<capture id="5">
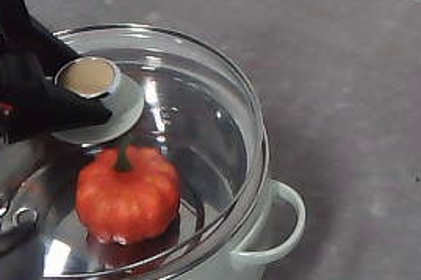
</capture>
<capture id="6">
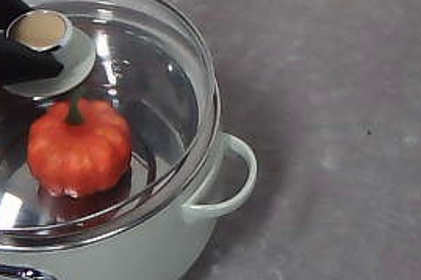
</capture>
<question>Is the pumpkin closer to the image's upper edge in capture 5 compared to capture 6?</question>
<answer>no</answer>
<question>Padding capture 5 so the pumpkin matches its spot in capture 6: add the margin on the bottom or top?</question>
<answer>bottom</answer>
